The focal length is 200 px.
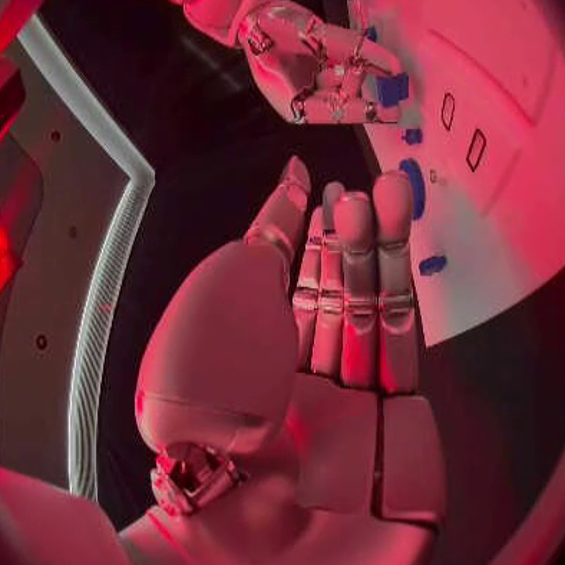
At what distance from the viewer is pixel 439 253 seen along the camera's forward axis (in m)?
0.162

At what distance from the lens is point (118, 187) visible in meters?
1.067

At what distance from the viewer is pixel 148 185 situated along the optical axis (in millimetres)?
1332

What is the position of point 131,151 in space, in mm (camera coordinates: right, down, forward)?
(-1217, -817, 1104)

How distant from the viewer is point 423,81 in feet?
0.341

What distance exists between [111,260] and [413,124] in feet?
5.560

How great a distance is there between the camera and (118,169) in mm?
1034

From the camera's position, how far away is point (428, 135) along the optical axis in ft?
0.432

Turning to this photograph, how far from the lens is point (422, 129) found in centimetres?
13.9

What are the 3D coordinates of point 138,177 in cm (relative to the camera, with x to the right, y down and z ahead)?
(-119.3, -67.3, 122.1)

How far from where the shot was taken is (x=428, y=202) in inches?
6.62

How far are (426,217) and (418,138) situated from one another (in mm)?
70

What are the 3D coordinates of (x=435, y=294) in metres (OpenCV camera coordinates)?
(0.171, 0.015, 0.179)

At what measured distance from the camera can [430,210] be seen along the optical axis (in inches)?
6.48
